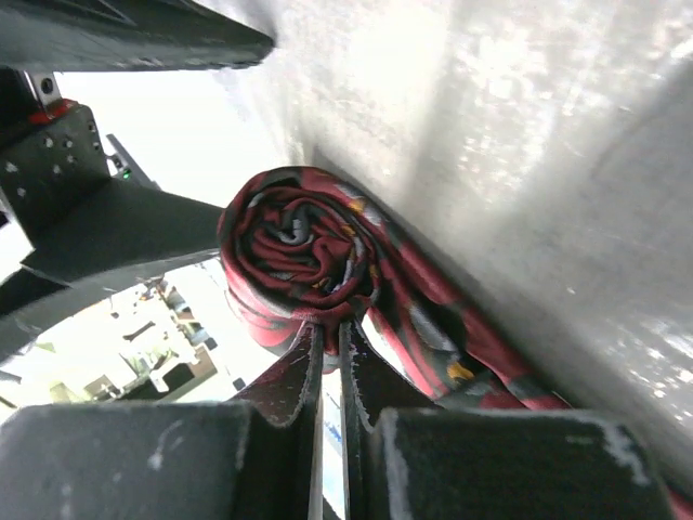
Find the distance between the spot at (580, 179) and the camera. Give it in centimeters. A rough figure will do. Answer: Approximately 8 cm.
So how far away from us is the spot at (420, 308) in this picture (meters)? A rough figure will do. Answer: Approximately 0.13 m.
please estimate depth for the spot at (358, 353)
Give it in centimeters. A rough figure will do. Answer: Approximately 10 cm.
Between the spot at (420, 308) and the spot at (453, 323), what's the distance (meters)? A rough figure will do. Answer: Approximately 0.01 m.
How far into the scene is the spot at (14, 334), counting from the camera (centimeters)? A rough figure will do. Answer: Approximately 16 cm.
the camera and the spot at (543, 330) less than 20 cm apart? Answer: Yes.
